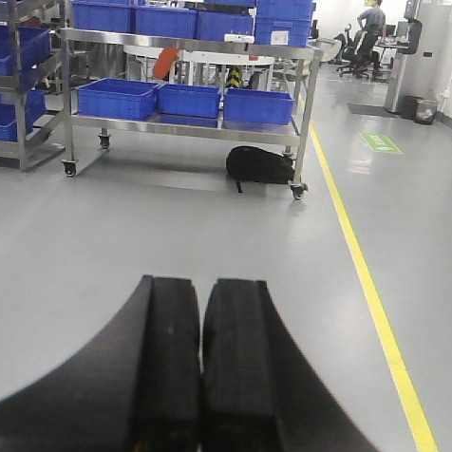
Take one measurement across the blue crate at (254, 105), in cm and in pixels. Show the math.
Actual size ≈ 39.0 cm
Endpoints: (224, 104), (292, 108)
Apparent size = √((292 - 224)² + (108 - 104)²) = 68 px
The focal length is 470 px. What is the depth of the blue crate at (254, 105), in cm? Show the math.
Distance = focal length × actual size / apparent size = 470 × 39.0 / 68 = 269.6 cm
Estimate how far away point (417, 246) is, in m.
2.280
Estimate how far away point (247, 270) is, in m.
1.955
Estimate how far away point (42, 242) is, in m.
2.032
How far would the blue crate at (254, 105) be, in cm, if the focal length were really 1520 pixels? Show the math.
Distance = focal length × actual size / apparent size = 1520 × 39.0 / 68 = 871.8 cm
